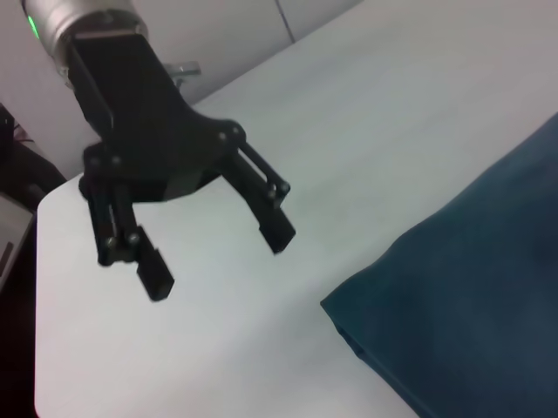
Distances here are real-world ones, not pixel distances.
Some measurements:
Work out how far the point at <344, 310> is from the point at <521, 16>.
402 millimetres
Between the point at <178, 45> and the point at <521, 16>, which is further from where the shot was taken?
the point at <178, 45>
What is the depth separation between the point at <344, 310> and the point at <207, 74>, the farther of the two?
409 millimetres
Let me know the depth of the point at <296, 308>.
397 millimetres
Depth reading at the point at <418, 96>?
541 millimetres
